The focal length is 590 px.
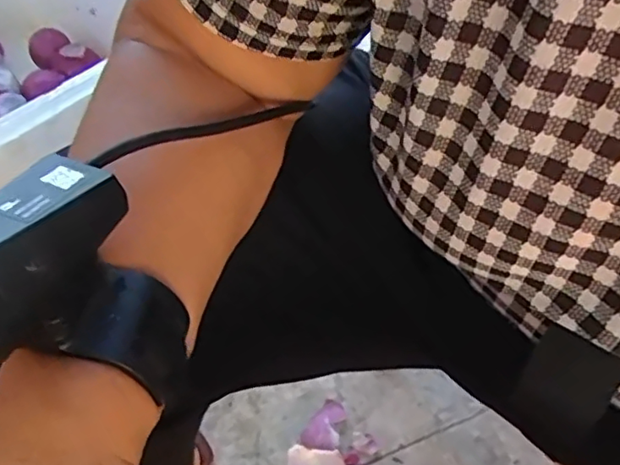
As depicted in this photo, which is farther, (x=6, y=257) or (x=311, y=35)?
(x=311, y=35)

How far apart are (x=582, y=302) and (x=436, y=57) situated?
0.109 meters

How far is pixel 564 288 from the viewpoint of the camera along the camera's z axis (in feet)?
0.800

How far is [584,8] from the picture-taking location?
18.3 cm

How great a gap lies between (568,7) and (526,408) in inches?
6.21

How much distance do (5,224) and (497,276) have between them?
193 mm

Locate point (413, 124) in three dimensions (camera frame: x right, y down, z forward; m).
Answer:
(0.039, -0.042, 0.239)

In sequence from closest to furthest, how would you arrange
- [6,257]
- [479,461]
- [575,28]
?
[6,257]
[575,28]
[479,461]

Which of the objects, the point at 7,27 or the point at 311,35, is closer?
the point at 311,35

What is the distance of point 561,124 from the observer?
0.207 m

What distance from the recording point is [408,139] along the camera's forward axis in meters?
0.245

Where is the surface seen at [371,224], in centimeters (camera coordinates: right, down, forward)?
(4.0, -0.5, 40.7)

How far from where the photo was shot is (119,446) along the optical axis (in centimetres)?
17.6

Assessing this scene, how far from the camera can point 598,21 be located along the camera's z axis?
185mm

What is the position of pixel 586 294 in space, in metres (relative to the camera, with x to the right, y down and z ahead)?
(0.104, 0.024, 0.239)

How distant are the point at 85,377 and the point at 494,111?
163 mm

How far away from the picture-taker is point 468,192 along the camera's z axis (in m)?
0.237

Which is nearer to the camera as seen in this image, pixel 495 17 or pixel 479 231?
pixel 495 17

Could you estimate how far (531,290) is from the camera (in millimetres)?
255

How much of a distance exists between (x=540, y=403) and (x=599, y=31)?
145mm

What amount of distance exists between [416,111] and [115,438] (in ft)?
0.521

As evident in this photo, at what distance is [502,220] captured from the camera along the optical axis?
0.235m

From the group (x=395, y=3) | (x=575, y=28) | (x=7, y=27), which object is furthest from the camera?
(x=7, y=27)
